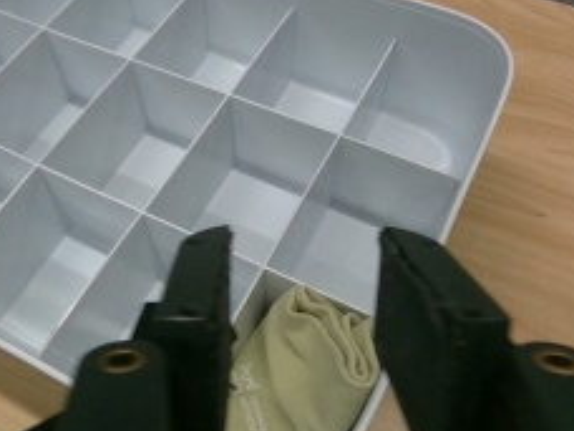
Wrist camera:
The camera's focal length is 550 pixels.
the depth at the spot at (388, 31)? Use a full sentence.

The spot at (388, 31) appears at a camera distance of 29.9 cm.

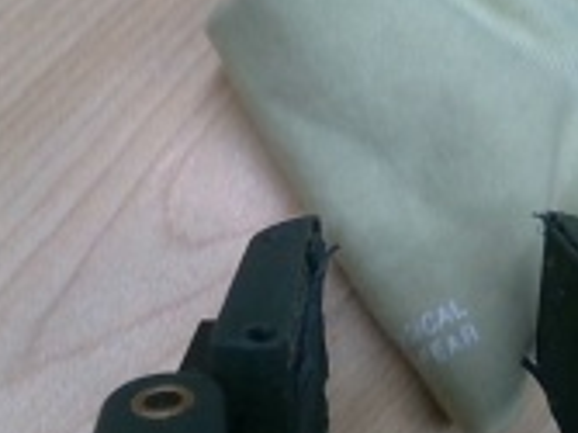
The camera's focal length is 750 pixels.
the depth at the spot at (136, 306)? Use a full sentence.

The spot at (136, 306) appears at a camera distance of 12.1 cm.

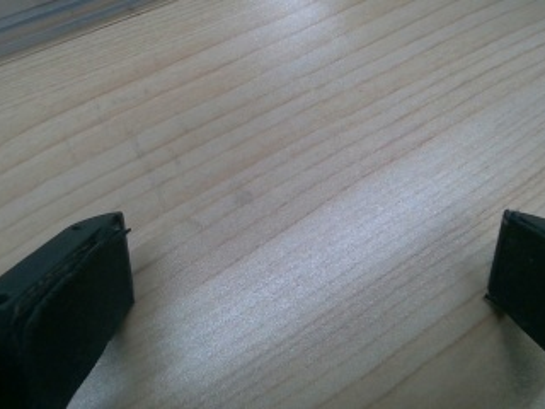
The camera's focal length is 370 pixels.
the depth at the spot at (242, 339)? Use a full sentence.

The spot at (242, 339) appears at a camera distance of 9.2 cm.

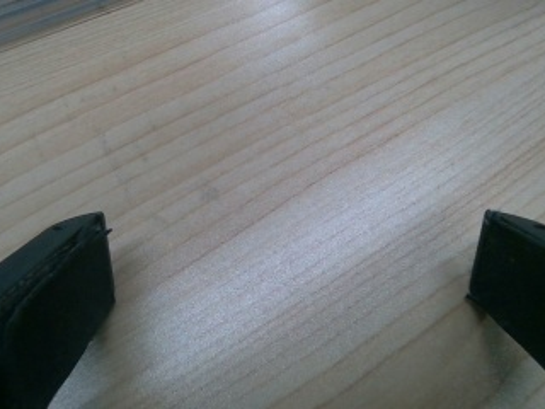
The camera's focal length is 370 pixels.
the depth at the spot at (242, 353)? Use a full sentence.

The spot at (242, 353) appears at a camera distance of 9.0 cm.

